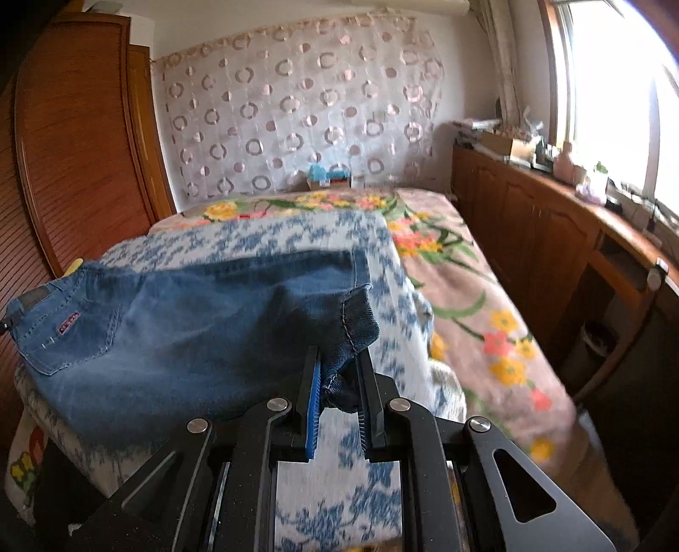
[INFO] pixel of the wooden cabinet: column 552, row 221
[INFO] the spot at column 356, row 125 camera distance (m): 1.74
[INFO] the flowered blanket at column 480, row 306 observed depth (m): 0.60
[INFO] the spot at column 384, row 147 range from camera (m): 1.82
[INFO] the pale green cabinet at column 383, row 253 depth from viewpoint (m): Not in frame.
